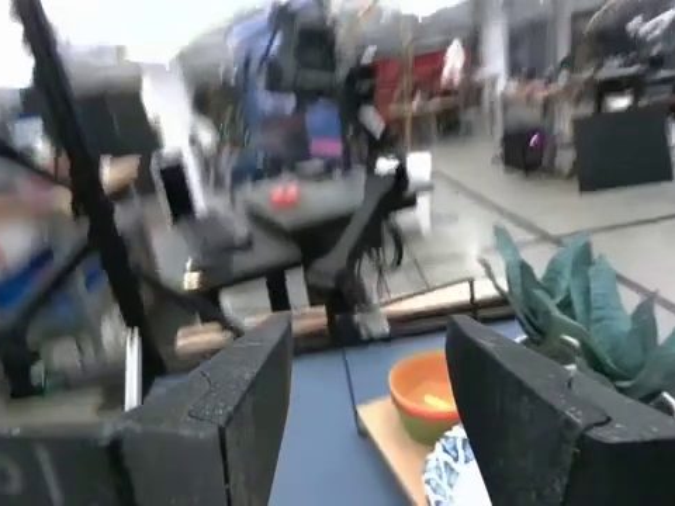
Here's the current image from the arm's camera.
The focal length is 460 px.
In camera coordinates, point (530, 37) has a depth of 518.2 cm.
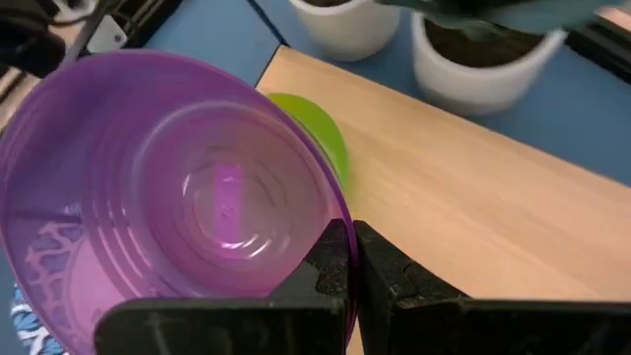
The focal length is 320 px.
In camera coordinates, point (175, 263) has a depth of 14.7 cm.
